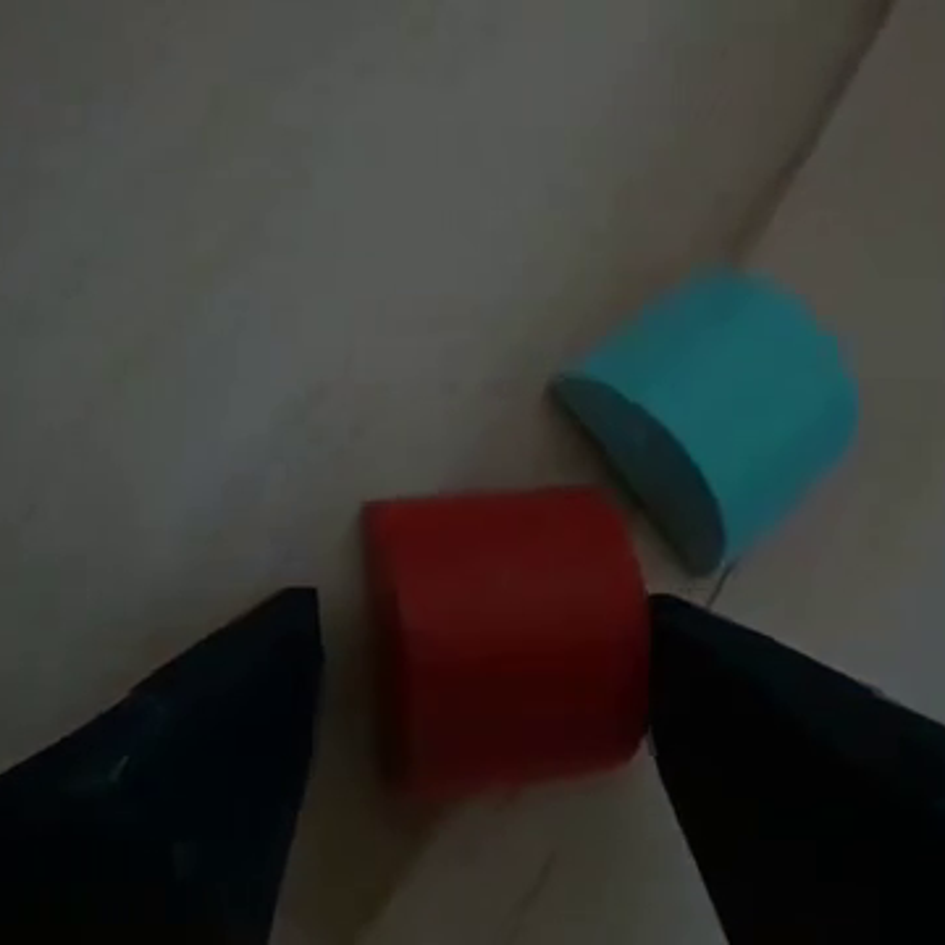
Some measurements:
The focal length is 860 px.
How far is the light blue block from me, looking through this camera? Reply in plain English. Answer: Around 11.3 cm.
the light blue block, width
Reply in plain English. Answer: I'd put it at 3.4 cm.
